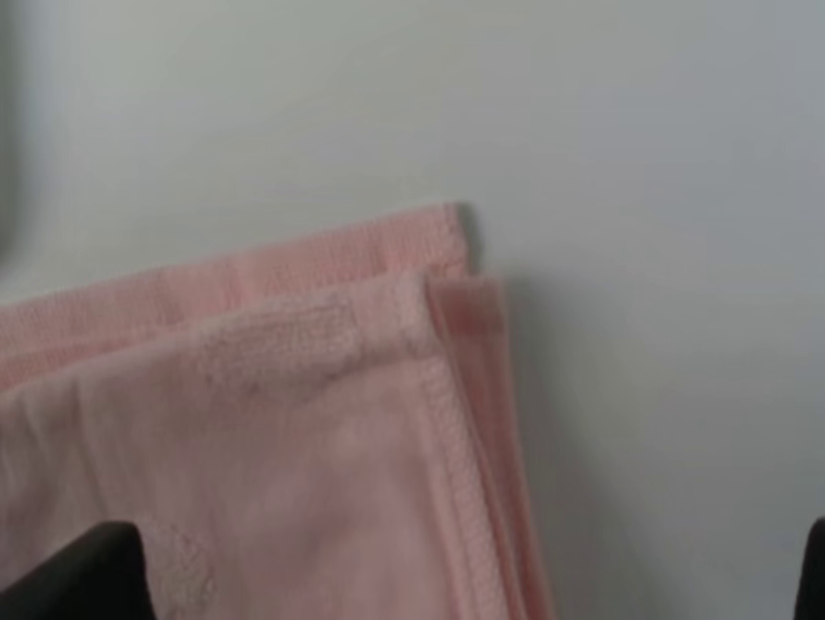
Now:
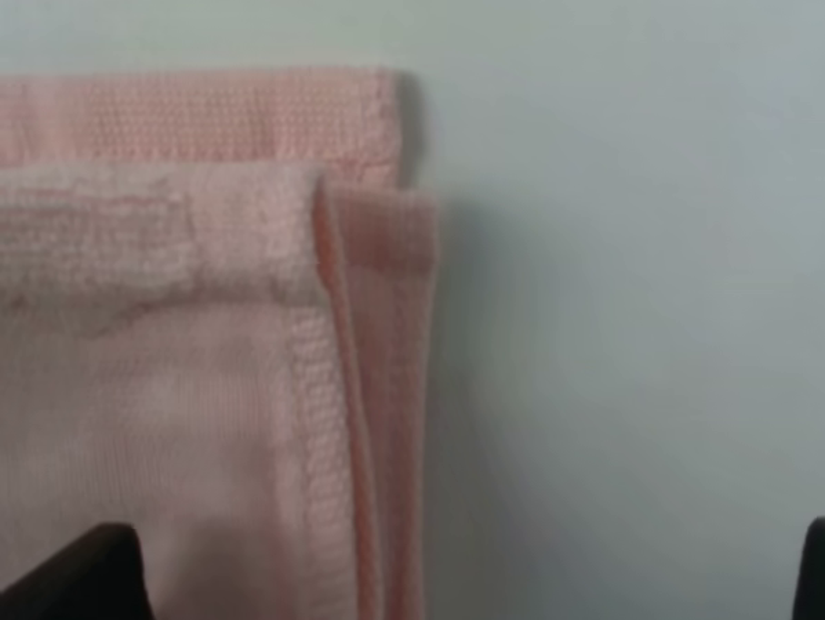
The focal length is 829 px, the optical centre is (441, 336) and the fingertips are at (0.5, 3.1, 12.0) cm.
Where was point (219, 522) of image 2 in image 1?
[396, 517]
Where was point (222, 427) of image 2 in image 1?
[389, 451]
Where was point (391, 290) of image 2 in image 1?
[479, 345]
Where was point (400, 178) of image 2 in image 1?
[470, 269]
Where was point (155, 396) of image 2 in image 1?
[344, 438]
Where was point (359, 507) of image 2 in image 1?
[487, 491]
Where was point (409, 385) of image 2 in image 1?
[503, 409]
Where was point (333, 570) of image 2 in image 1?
[476, 534]
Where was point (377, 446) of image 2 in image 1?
[490, 455]
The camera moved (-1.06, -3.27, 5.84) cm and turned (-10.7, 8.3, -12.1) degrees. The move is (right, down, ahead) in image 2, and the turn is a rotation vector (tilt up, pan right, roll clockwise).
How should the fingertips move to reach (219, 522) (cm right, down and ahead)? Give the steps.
Match in image 1: (396, 517)
Lens distortion: small
Without the rotation = (396, 517) rotated by (10.7, -8.3, 12.1) degrees = (256, 336)
Parallax in y = 336 - 522 = -186 px
Pixels from centre = 336 - 336 = 0 px
Depth = (focal length * move down - pixels from centre * move ahead) / parallax = (829 * (-3.27) - 0 * 5.84) / (-186) = (-2710.83 - 0) / (-186) = -2710.83 / (-186) = 14.6 cm
Right of the camera = (x - centre x) * depth / focal length = (219 - 441) * 14.6 / 829 = -3.9 cm
Down from the camera = (y - centre y) * depth / focal length = (522 - 336) * 14.6 / 829 = 3.3 cm
Offset = (right, down, depth) - fingertips = (-3.9, 3.3, 14.6) - (0.5, 3.1, 12.0) = (-4.4, 0.2, 2.6) cm
Between the fingers? no
